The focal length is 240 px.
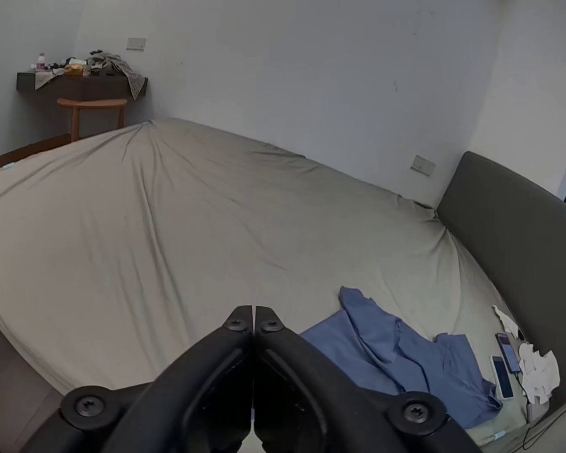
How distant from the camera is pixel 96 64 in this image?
92.6 centimetres

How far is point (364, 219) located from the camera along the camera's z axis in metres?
0.948

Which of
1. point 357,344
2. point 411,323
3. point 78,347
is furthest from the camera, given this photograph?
point 411,323

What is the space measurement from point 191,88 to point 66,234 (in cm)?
135.1

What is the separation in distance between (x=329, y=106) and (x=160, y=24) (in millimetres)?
1312

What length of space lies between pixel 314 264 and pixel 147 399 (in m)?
0.565

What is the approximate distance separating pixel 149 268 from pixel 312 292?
33.9cm

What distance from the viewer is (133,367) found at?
0.255 metres

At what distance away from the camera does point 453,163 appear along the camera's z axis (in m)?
1.376

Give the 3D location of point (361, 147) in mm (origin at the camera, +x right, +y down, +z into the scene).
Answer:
(509, -488, 1418)

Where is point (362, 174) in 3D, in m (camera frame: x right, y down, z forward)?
(0.529, -0.330, 1.504)

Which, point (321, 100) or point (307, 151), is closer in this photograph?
point (321, 100)

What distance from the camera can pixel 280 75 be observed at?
1.256m

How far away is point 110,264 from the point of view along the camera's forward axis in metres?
0.371

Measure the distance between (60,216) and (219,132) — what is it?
45.21 inches

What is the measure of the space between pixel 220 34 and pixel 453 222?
188.7 cm

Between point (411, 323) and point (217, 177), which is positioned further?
point (217, 177)

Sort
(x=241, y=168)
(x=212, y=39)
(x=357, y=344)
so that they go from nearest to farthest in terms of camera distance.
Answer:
(x=357, y=344)
(x=241, y=168)
(x=212, y=39)

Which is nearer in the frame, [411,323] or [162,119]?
[411,323]

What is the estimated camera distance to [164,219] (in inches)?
21.05

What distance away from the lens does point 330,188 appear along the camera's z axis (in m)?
1.133

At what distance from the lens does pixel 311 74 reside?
1.236 metres

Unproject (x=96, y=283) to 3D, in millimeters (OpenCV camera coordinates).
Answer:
(-319, 109, 328)
